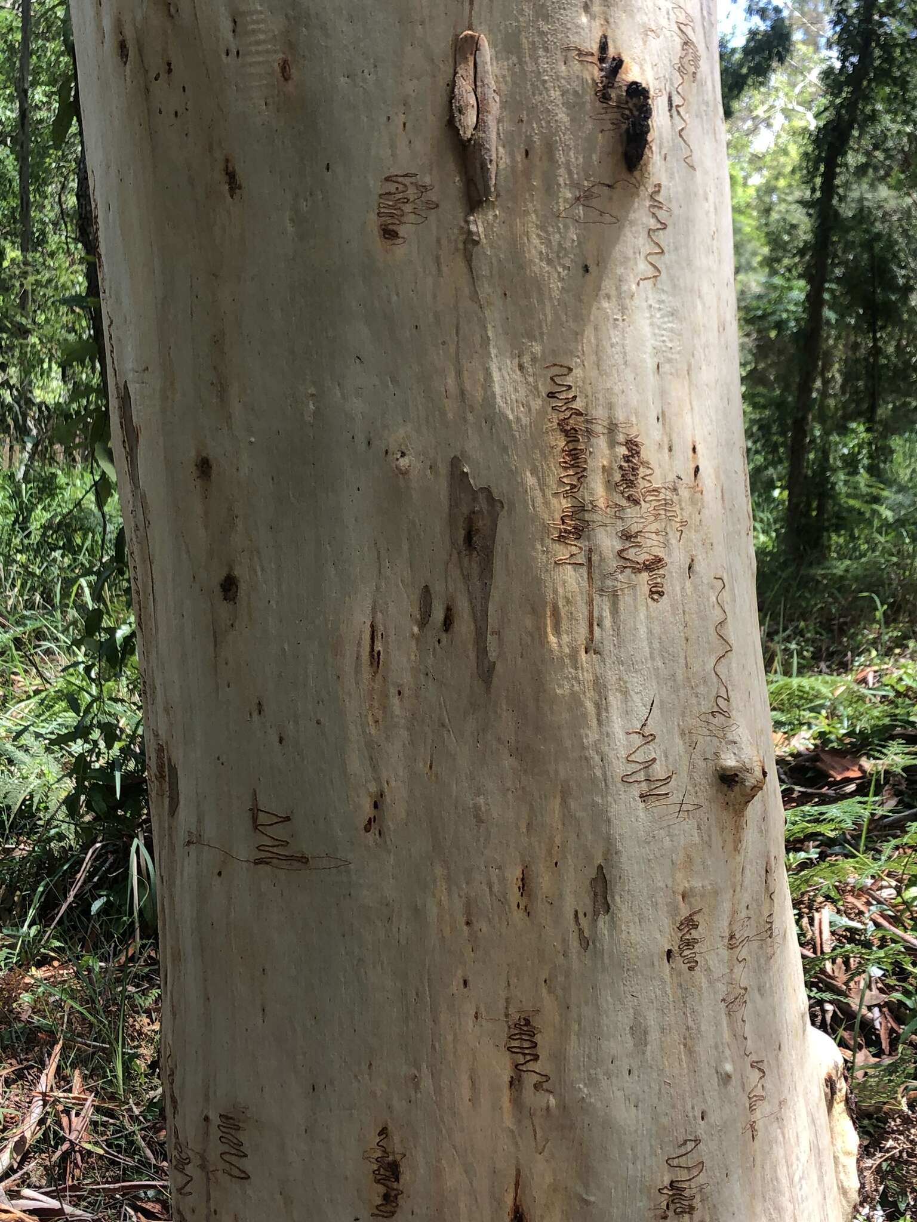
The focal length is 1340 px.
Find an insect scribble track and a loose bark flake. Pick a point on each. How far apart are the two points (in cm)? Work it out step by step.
Insect scribble track: pixel (571, 466), depth ≈ 99.2 cm
Loose bark flake: pixel (476, 115), depth ≈ 96.0 cm
Gap in the image plane ≈ 25.8 cm
Depth gap = 99.2 − 96.0 = 3.2 cm
Total distance = √(gap in the image plane² + depth gap²) = √(25.8² + 3.2²) = 26.0 cm
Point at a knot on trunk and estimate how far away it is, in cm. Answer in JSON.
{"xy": [740, 764], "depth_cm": 104.4}
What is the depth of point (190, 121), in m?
0.993
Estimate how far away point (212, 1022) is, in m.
1.054
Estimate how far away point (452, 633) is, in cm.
98.7
